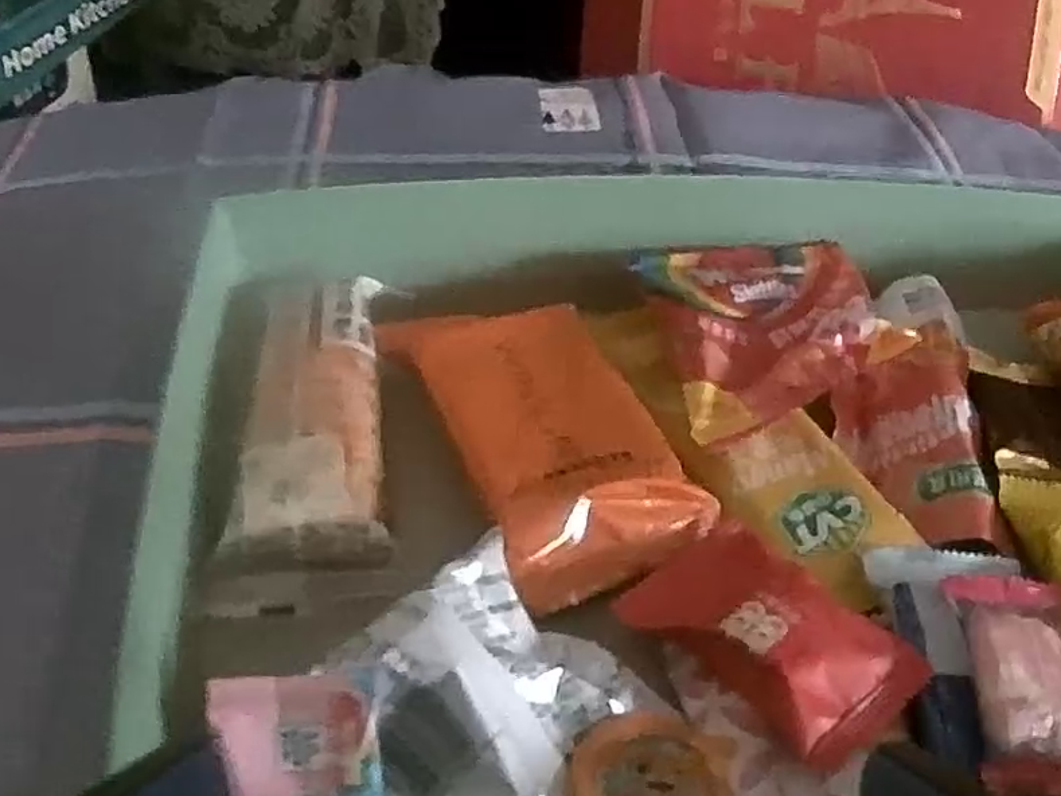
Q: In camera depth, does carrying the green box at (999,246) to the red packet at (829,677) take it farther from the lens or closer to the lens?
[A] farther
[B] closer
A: [B]
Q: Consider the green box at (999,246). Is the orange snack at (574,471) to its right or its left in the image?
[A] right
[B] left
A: [B]
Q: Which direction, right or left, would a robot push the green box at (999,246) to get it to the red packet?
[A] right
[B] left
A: [B]
